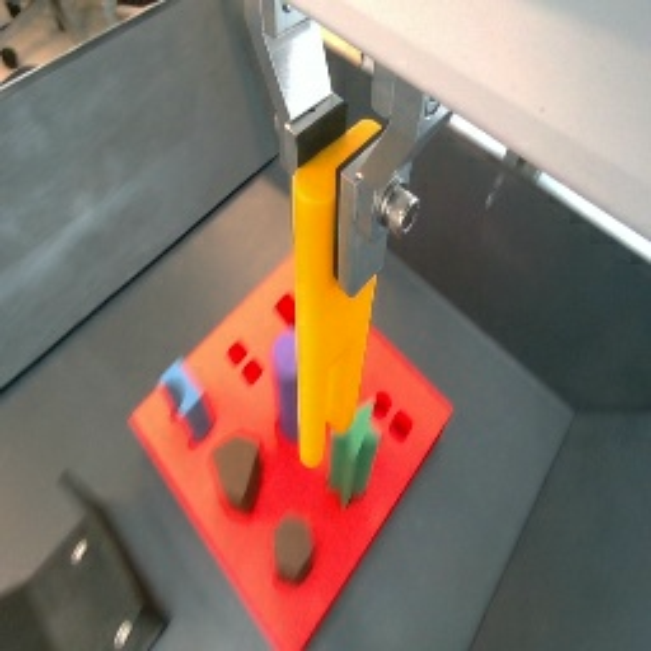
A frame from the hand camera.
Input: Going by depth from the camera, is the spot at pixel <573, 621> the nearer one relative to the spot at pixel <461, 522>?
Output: yep
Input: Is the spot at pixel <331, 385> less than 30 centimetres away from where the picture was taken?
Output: yep
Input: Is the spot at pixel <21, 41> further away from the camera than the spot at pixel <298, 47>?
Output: yep
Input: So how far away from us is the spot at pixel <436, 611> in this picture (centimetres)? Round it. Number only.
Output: 37
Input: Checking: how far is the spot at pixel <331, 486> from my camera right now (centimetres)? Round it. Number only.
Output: 36
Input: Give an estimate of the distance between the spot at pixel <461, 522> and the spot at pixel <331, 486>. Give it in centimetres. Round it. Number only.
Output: 15
